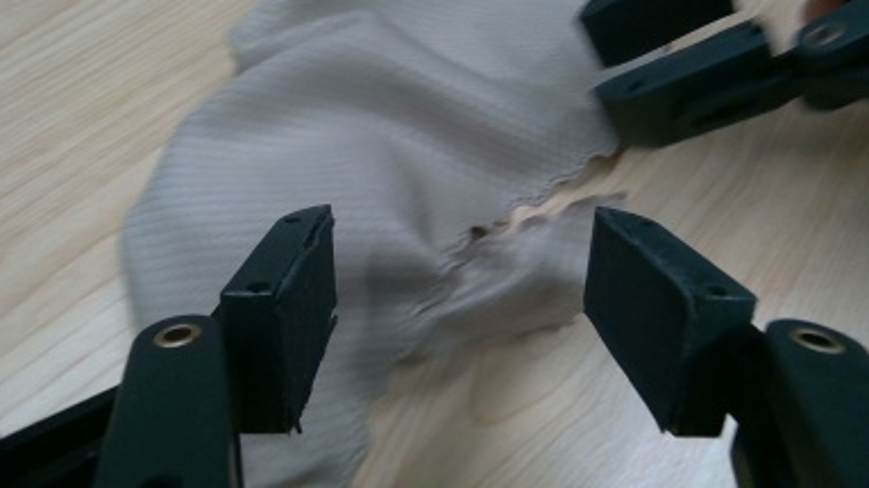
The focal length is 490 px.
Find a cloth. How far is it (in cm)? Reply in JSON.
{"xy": [386, 160], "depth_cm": 12.7}
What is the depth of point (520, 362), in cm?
12.9
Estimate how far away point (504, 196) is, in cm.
13.9
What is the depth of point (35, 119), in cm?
16.6
